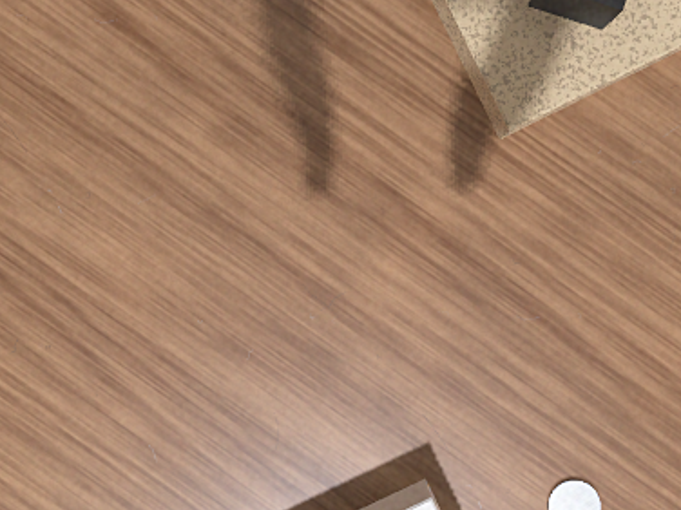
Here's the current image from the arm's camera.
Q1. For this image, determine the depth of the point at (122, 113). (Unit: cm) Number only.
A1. 32.7

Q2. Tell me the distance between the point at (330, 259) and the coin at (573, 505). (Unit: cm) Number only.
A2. 12.6

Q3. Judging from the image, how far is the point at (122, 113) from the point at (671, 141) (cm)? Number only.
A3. 20.0

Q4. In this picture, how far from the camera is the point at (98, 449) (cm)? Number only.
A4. 32.6

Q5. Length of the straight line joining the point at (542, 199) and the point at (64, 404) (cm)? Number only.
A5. 19.1

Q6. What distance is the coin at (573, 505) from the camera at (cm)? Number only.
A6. 32.1

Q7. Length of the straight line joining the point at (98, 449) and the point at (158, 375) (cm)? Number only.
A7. 3.6

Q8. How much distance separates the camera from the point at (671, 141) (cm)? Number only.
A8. 32.3

